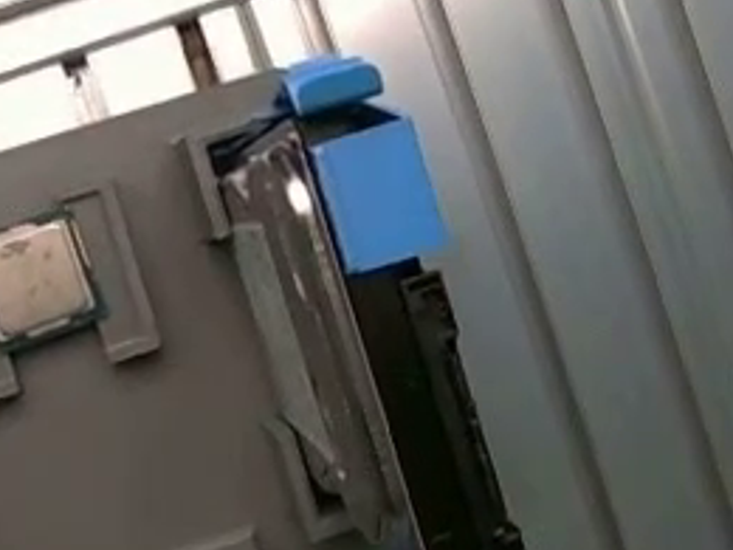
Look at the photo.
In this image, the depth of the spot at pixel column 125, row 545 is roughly 14.1 inches.
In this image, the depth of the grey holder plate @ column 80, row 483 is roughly 14.0 inches.
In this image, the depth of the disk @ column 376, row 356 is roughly 8.8 inches.
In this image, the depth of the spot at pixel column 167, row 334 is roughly 14.1 inches.
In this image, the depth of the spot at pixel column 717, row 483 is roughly 16.2 inches.
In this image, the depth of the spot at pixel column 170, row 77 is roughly 14.4 inches.
